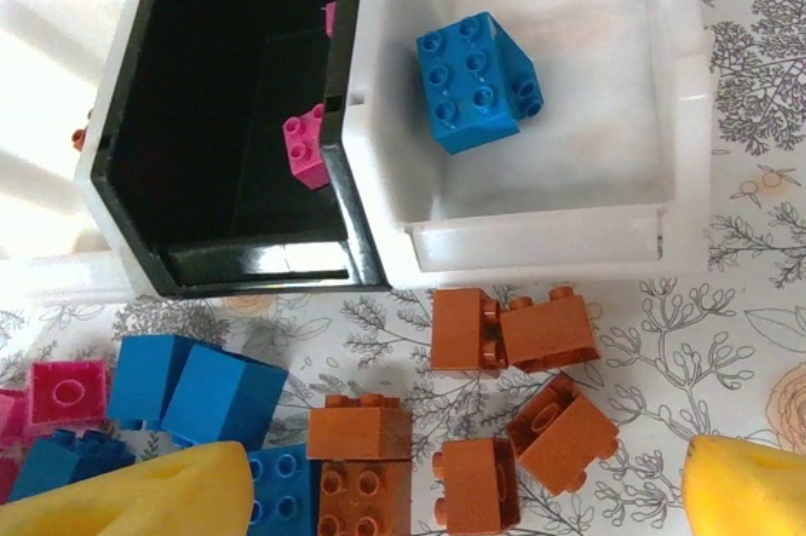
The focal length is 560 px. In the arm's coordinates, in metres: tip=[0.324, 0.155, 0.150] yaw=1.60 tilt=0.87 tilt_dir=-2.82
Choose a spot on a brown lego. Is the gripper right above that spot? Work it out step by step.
Brown lego: pixel (559, 431)
Going straight down, the gripper lands at: (567, 472)
Error right in the picture: about -0.001 m
Error up in the picture: about 0.013 m
Picture right, in the arm's axes = (cos(yaw), sin(yaw)) = (cos(1.60), sin(1.60)) = (-0.029, 1.000)
Picture up, in the arm's axes = (-sin(yaw), cos(yaw)) = (-1.000, -0.029)
Move = error right * picture right + error up * picture up = -0.001 * (-0.029, 1.000) + 0.013 * (-1.000, -0.029) = (-0.013, -0.001) m
Target = tip + move = (0.324, 0.155) + (-0.013, -0.001) = (0.311, 0.154) m
Distance to move = sqrt((-0.013)^2 + (-0.001)^2) = 0.013 m
Lined up (within 0.02 m)? 0.013 < 0.02, so yes
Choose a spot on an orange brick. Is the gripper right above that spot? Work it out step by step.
Orange brick: pixel (365, 498)
Going straight down, the gripper lands at: (567, 472)
Error right in the picture: about -0.079 m
Error up in the picture: about -0.008 m
Picture right, in the arm's axes = (cos(yaw), sin(yaw)) = (cos(1.60), sin(1.60)) = (-0.029, 1.000)
Picture up, in the arm's axes = (-sin(yaw), cos(yaw)) = (-1.000, -0.029)
Move = error right * picture right + error up * picture up = -0.079 * (-0.029, 1.000) + (-0.008) * (-1.000, -0.029) = (0.010, -0.079) m
Target = tip + move = (0.324, 0.155) + (0.010, -0.079) = (0.334, 0.076) m
Distance to move = sqrt(0.010^2 + (-0.079)^2) = 0.080 m
Lined up (within 0.02 m)? 0.080 >= 0.02, so no
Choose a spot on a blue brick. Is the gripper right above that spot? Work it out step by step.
Blue brick: pixel (480, 81)
Going straight down, the gripper lands at: (567, 472)
Error right in the picture: about -0.017 m
Error up in the picture: about 0.144 m
Picture right, in the arm's axes = (cos(yaw), sin(yaw)) = (cos(1.60), sin(1.60)) = (-0.029, 1.000)
Picture up, in the arm's axes = (-sin(yaw), cos(yaw)) = (-1.000, -0.029)
Move = error right * picture right + error up * picture up = -0.017 * (-0.029, 1.000) + 0.144 * (-1.000, -0.029) = (-0.144, -0.021) m
Target = tip + move = (0.324, 0.155) + (-0.144, -0.021) = (0.180, 0.134) m
Distance to move = sqrt((-0.144)^2 + (-0.021)^2) = 0.146 m
Lined up (within 0.02 m)? 0.146 >= 0.02, so no
